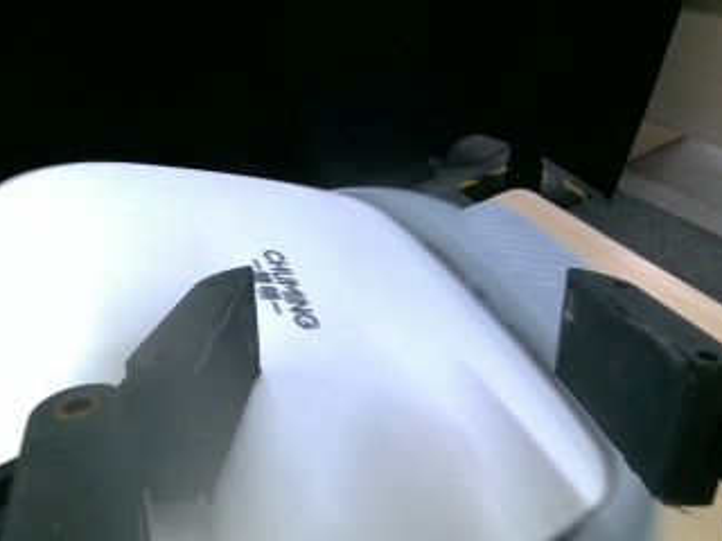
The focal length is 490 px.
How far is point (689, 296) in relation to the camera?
479mm

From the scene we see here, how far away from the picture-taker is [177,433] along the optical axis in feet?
0.23

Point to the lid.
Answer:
(113, 294)

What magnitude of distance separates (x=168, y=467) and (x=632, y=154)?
214.3cm

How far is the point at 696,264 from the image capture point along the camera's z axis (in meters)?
1.40

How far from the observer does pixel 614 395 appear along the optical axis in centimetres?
8.6

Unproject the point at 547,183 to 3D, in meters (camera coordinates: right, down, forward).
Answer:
(0.684, -0.319, 1.792)

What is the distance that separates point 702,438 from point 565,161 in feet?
5.26

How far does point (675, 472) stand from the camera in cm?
7.4

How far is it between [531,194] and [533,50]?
964 millimetres

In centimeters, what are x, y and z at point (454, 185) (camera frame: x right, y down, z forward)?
(33.8, -30.6, 176.9)

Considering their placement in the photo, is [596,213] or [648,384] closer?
[648,384]

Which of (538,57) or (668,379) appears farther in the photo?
(538,57)

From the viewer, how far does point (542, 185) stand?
5.860ft

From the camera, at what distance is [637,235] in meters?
1.53

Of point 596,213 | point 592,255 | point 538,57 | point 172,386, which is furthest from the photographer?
point 596,213

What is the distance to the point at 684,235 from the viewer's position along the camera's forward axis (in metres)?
1.51

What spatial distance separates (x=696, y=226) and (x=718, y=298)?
0.33m
